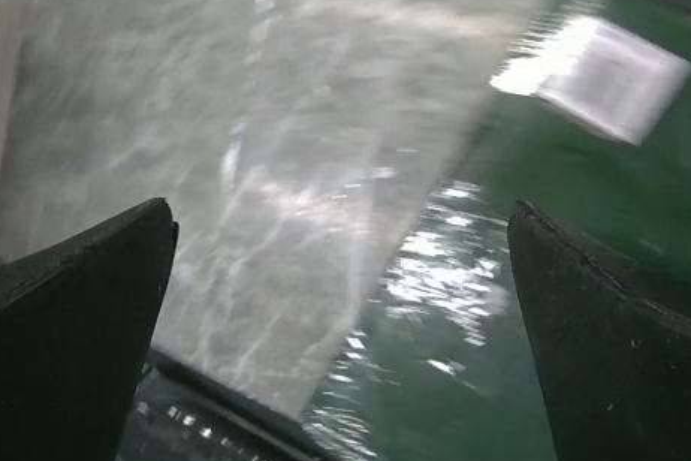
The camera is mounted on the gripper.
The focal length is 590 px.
> Quick one: fingertip distance to the green cover near (430, 404)? Roughly is fine. Tell me briefly.
roughly 12cm
